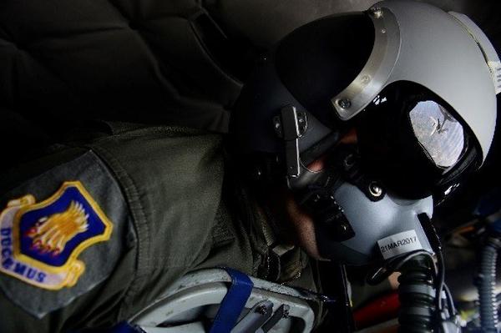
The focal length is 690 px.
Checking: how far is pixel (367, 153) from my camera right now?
About 68.1cm.
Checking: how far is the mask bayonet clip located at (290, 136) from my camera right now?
About 67.4cm.
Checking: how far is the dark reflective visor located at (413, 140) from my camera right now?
About 66.2cm.
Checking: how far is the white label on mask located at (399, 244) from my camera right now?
About 68.9cm.
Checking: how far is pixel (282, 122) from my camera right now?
About 67.9cm.
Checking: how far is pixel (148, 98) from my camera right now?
About 85.4cm.
